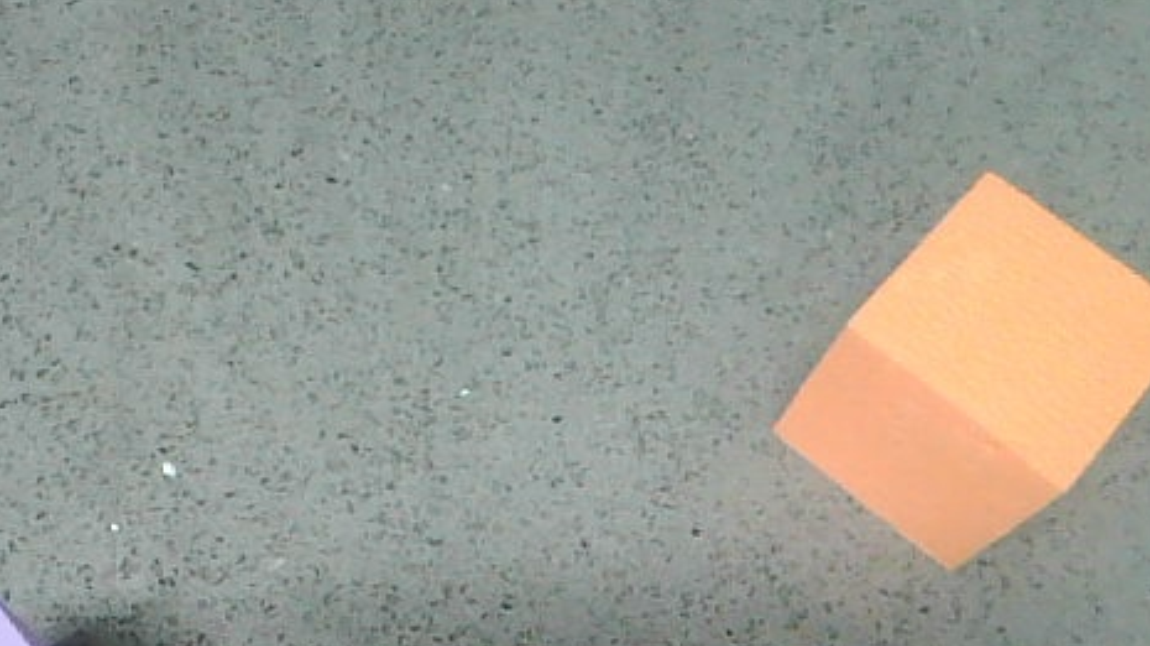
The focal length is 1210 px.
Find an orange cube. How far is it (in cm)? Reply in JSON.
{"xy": [968, 394], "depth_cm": 27.8}
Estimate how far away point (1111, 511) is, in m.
0.33
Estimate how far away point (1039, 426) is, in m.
0.28
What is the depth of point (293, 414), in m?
0.34
